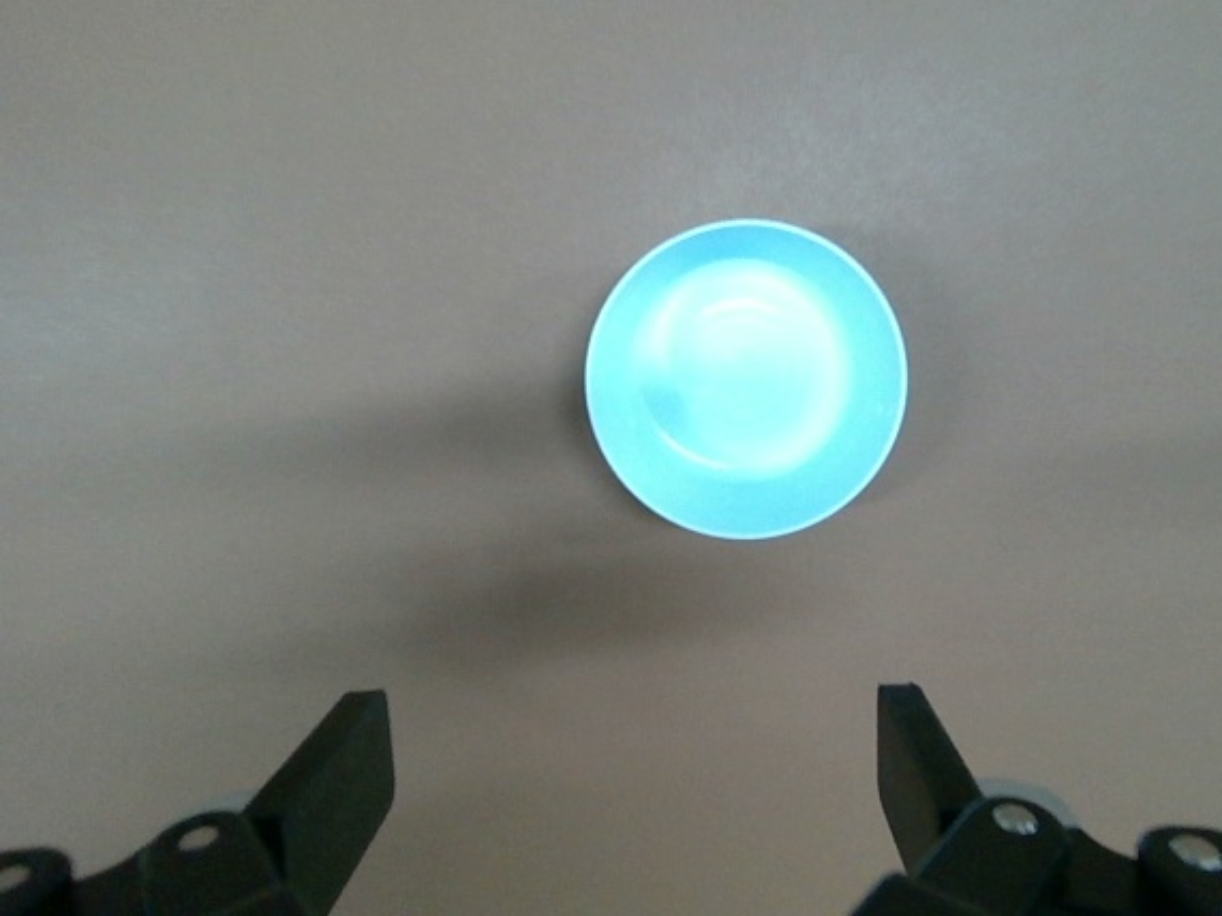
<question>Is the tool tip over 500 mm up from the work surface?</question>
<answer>No.</answer>
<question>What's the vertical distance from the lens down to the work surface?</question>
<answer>Around 347 mm.</answer>
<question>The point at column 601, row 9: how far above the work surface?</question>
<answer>Around 0 mm.</answer>
